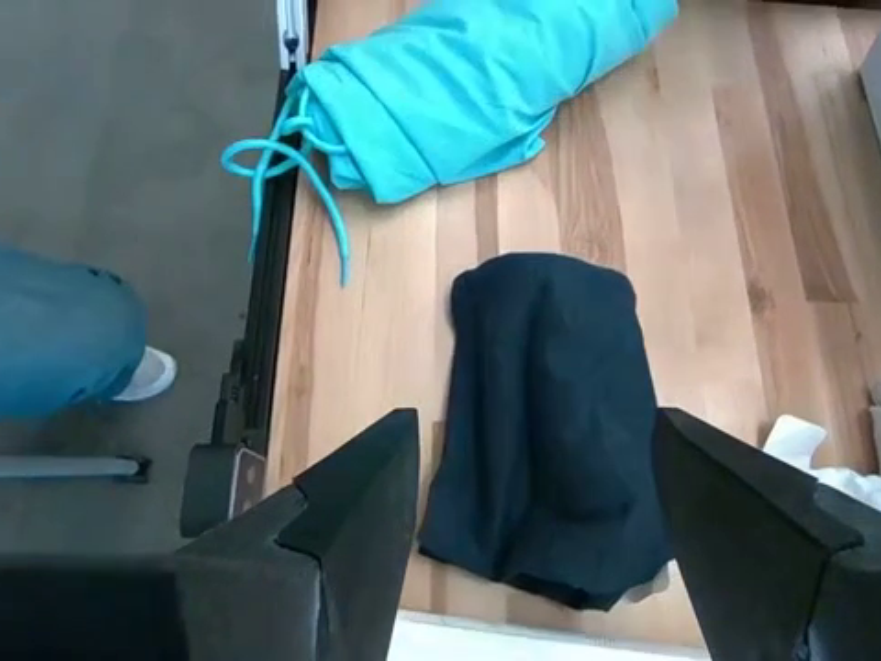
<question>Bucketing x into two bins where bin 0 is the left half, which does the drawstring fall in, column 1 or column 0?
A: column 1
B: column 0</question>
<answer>B</answer>
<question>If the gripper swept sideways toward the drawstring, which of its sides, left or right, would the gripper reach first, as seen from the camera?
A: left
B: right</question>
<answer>B</answer>
